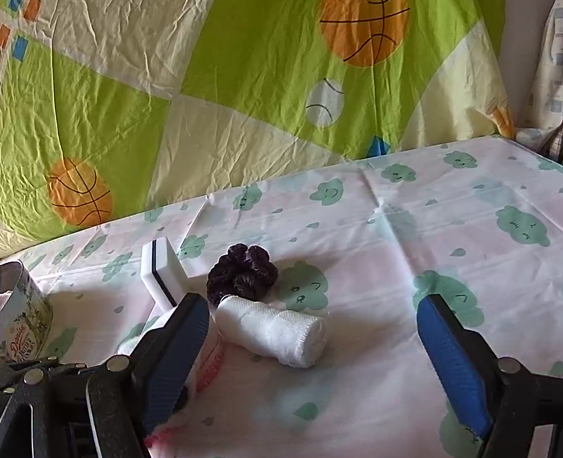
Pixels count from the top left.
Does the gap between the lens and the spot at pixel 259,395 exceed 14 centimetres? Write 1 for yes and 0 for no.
1
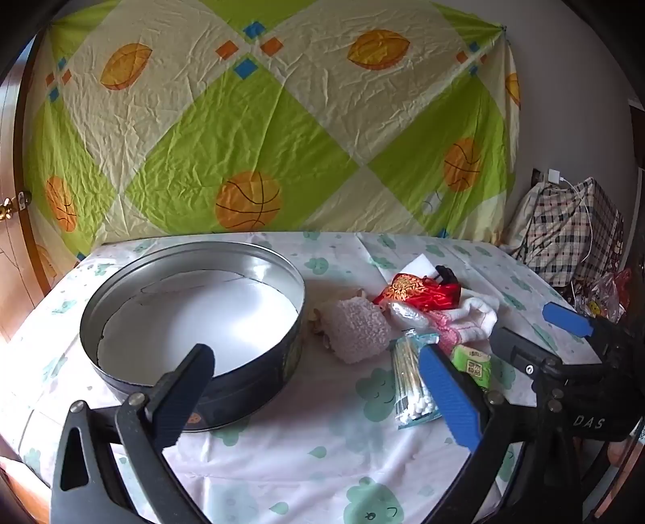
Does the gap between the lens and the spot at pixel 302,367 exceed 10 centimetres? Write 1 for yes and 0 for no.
1
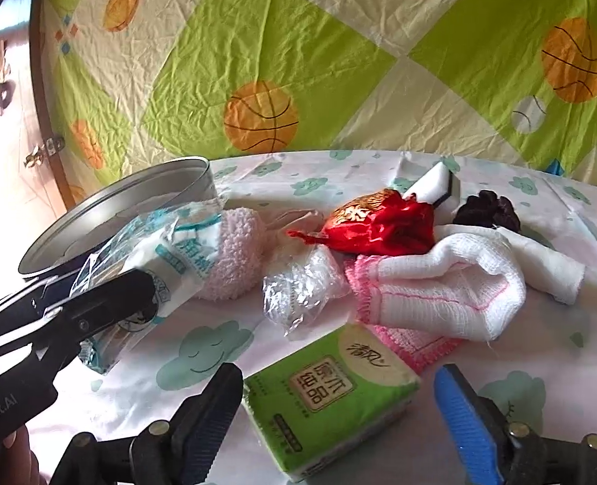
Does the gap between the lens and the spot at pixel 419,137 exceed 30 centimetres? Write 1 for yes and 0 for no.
1
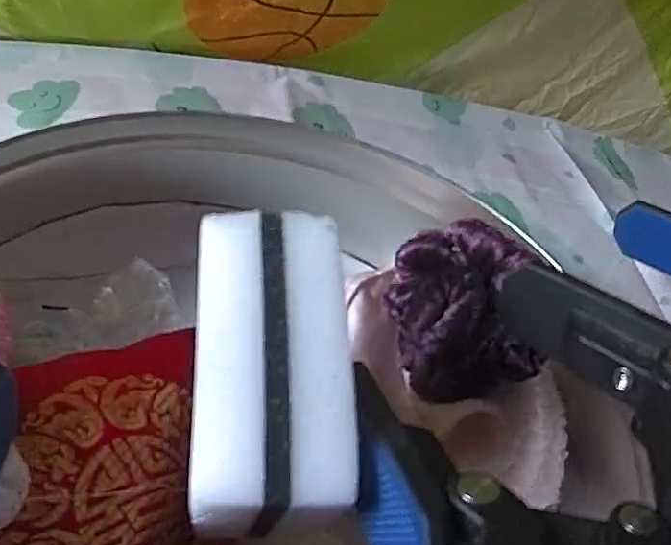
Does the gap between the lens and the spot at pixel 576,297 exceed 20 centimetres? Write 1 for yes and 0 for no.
0
